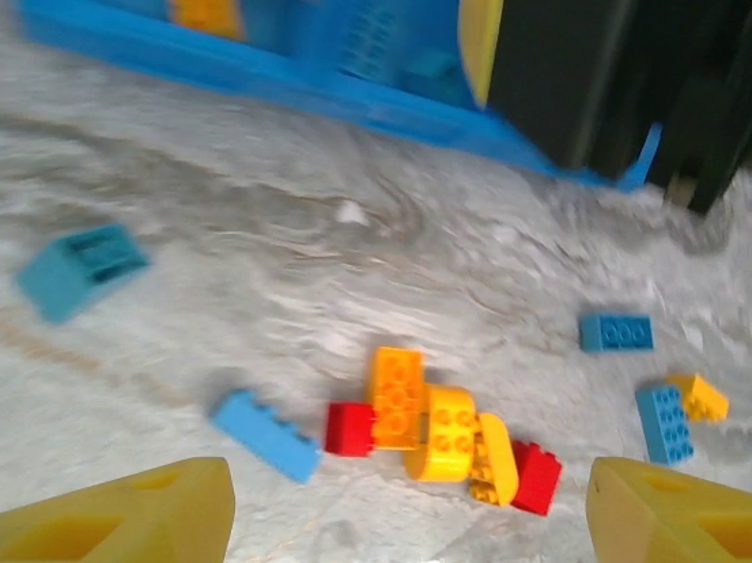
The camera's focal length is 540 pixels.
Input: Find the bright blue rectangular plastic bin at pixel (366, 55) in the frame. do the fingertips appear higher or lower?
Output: lower
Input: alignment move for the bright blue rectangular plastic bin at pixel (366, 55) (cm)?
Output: left: 3.1 / up: 5.7
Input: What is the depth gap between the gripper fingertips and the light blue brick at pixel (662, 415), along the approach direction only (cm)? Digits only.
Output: 29.3
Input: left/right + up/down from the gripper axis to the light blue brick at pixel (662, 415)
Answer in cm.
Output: right: 21.6 / down: 22.1
